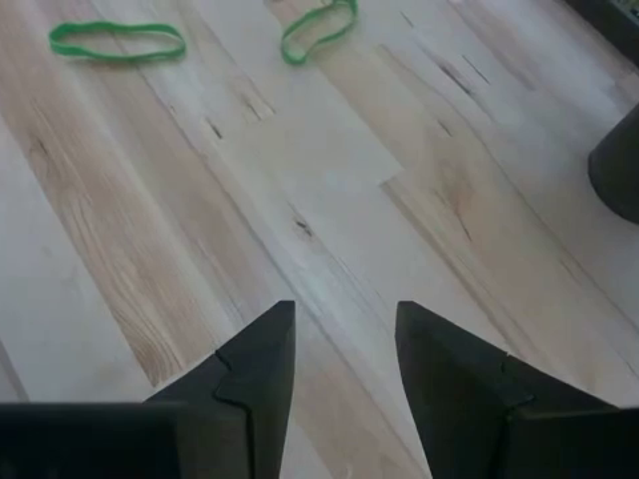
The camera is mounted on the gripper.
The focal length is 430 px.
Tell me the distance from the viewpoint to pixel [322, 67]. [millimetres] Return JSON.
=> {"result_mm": 279}
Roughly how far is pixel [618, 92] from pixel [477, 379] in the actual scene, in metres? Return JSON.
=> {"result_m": 0.346}
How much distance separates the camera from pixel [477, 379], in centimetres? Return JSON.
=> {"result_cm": 6.7}
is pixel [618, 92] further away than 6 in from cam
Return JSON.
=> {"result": true}
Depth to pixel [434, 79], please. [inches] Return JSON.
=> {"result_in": 11.5}
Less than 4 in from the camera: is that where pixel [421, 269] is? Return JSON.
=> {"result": false}
